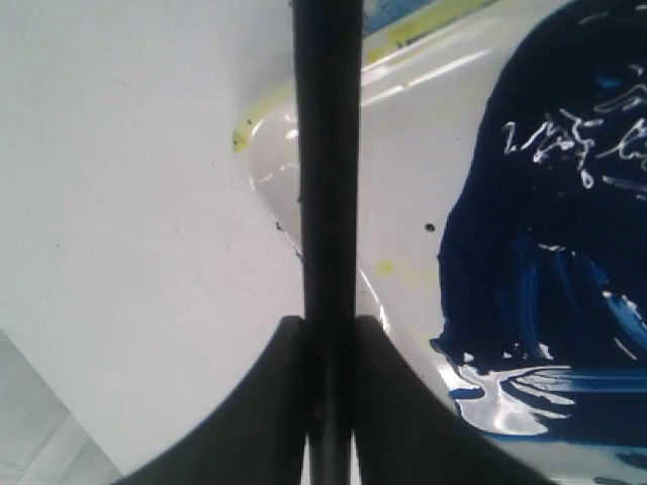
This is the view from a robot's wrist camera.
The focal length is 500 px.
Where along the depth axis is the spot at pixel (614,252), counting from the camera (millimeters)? 141 mm
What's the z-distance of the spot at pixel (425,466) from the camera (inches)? 2.5 in
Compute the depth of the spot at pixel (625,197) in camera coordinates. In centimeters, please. 13.0 cm
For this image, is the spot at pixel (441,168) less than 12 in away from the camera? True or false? True
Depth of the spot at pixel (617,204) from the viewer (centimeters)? 13.2 cm
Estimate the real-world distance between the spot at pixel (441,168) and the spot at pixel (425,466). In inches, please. 3.9 in
